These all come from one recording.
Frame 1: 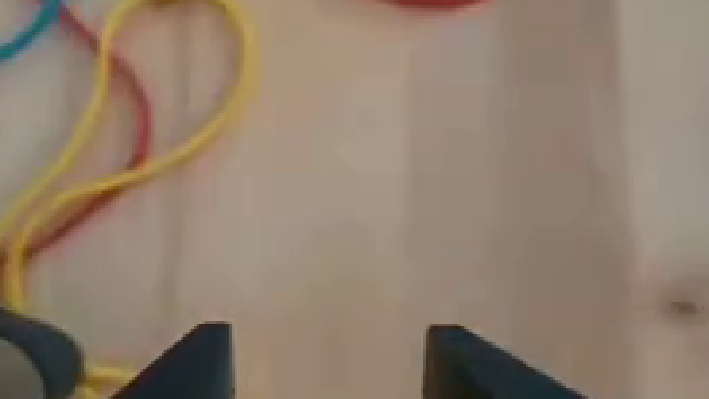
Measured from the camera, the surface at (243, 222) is 172 millimetres away.
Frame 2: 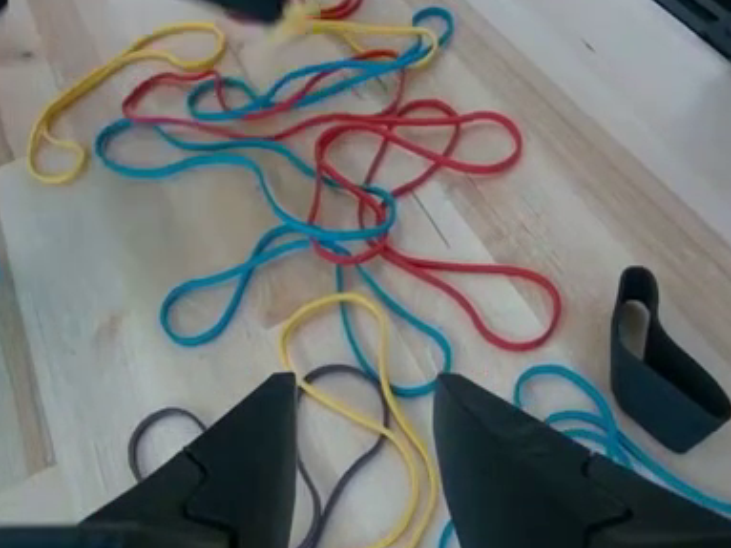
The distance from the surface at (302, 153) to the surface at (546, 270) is 114 millimetres.
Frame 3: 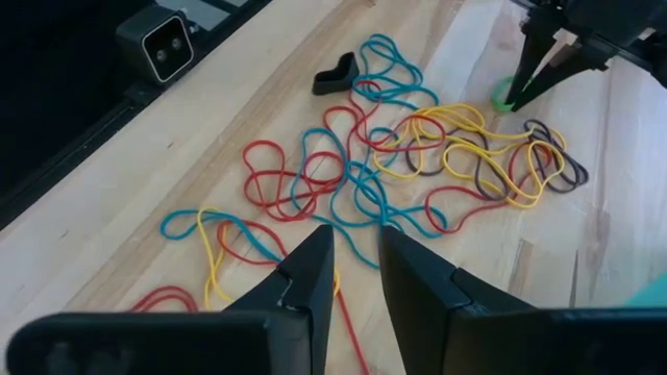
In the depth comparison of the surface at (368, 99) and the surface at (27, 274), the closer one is the surface at (27, 274).
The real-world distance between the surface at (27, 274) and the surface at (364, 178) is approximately 230 millimetres.
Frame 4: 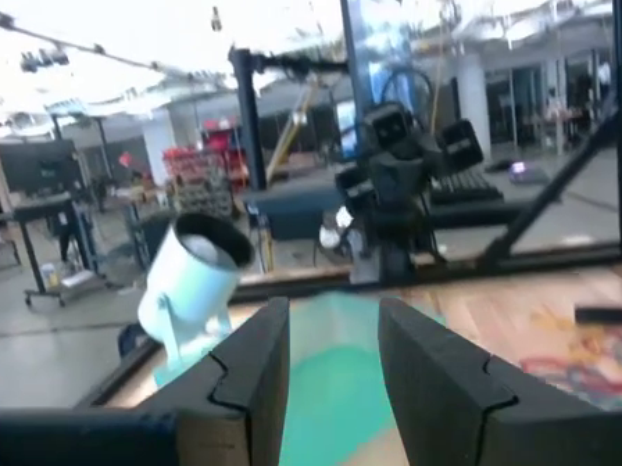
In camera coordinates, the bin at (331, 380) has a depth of 399 millimetres.
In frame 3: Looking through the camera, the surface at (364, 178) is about 267 millimetres away.
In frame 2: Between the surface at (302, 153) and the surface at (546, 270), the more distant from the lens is the surface at (302, 153).
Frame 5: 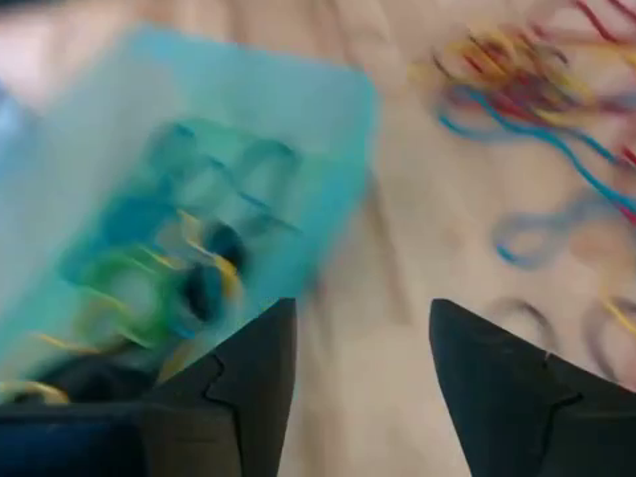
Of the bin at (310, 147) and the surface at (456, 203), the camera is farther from the bin at (310, 147).
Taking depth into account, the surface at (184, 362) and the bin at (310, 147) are 153 millimetres apart.
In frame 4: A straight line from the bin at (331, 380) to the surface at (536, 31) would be 3436 millimetres long.
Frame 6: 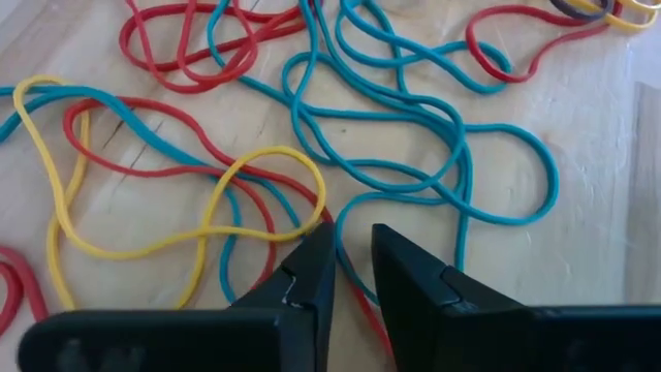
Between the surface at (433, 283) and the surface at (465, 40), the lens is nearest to the surface at (433, 283).
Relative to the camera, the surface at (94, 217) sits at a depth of 105 millimetres.
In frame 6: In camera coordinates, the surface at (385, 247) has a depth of 90 millimetres.
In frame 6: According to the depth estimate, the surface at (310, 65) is 128 millimetres from the camera.
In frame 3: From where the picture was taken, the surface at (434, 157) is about 288 millimetres away.
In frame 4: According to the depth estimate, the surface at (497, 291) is 504 millimetres from the camera.
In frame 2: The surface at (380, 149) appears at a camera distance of 269 millimetres.
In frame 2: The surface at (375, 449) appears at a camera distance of 204 millimetres.
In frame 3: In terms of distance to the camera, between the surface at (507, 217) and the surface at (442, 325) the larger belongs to the surface at (507, 217).
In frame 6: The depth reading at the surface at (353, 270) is 107 millimetres.
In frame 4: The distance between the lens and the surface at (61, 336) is 2373 millimetres.
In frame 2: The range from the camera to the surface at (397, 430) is 208 millimetres.
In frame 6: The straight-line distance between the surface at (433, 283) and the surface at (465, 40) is 117 millimetres.
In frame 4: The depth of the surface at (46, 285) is 3196 millimetres.
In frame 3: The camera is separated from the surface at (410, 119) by 306 millimetres.
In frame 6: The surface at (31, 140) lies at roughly 112 millimetres from the camera.
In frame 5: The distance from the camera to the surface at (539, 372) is 66 millimetres.
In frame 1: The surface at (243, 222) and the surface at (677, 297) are 86 millimetres apart.
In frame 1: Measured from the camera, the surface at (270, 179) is 174 millimetres away.
